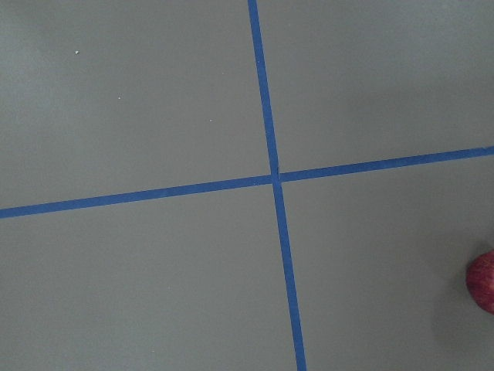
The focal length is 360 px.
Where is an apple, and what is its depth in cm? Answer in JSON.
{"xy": [483, 283], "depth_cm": 37.4}
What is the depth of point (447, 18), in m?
0.405
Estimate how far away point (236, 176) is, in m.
0.397
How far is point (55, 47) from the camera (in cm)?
40.3
